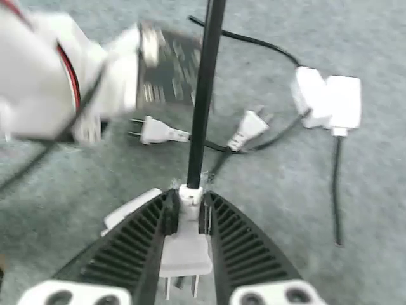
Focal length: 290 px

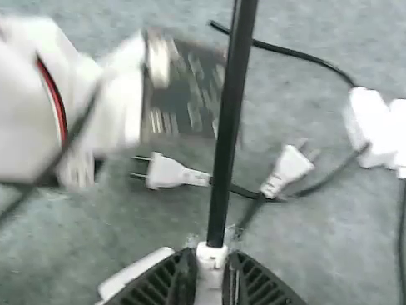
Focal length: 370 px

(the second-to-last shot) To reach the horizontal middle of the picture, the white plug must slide left.
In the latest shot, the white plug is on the right.
